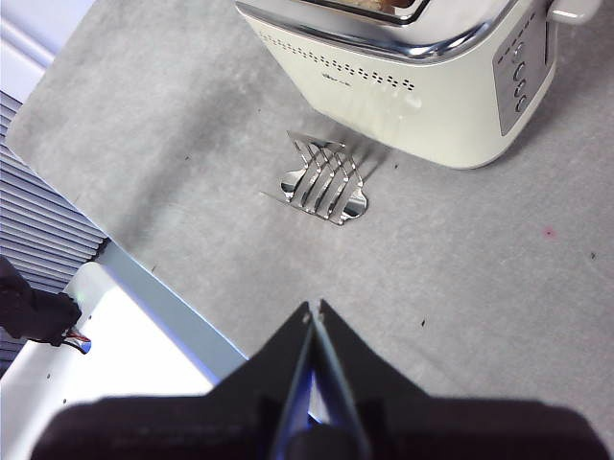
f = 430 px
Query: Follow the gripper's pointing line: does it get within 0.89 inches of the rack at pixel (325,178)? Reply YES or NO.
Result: NO
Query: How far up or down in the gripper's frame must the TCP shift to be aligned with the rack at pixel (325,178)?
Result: 2.1 inches down
